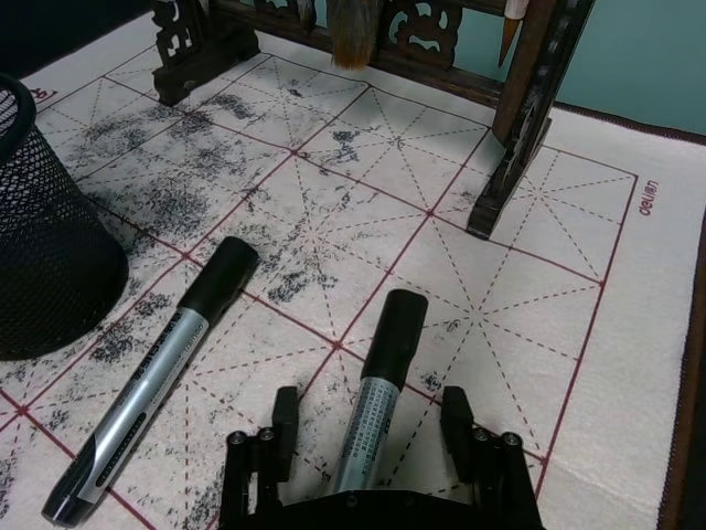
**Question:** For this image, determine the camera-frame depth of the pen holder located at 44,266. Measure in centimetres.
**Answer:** Approximately 18.3 centimetres.

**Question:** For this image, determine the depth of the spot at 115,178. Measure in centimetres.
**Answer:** Approximately 28.4 centimetres.

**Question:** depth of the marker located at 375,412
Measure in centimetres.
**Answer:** Approximately 17.5 centimetres.

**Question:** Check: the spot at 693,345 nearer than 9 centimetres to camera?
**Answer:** No.

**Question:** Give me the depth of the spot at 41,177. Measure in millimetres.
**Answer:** Approximately 174 millimetres.

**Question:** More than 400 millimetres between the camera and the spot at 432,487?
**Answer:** No.

